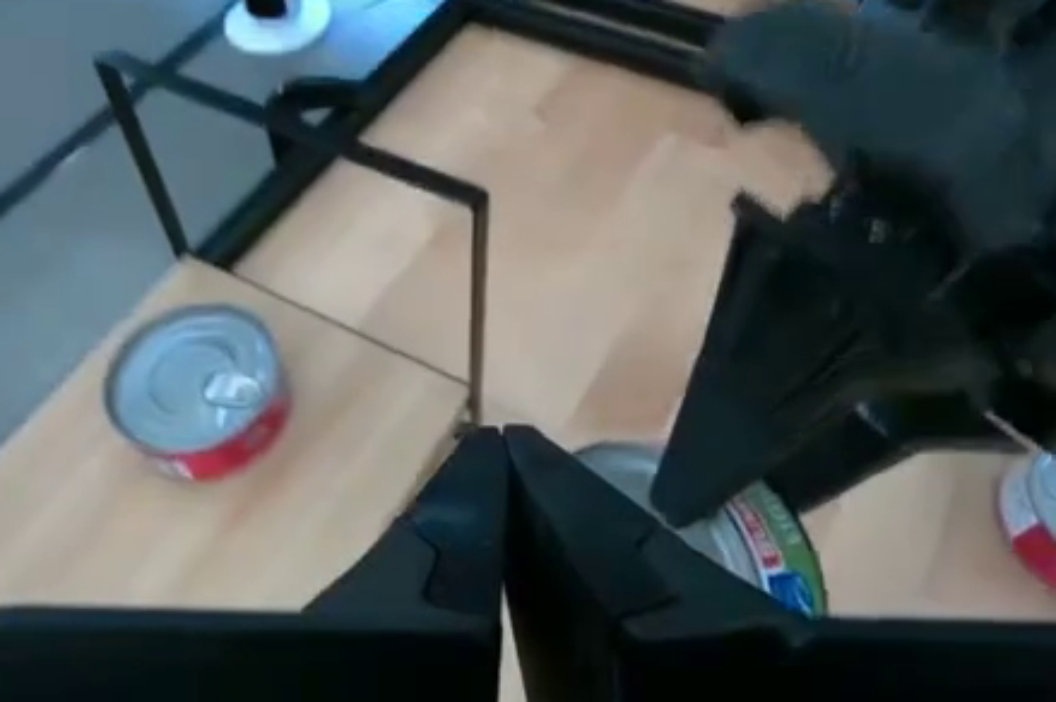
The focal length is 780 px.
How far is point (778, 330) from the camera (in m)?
0.173
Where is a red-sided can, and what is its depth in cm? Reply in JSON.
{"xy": [200, 402], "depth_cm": 36.2}
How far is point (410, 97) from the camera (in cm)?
60.4
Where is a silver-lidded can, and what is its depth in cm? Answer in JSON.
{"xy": [749, 537], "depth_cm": 18.8}
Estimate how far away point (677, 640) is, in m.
0.054
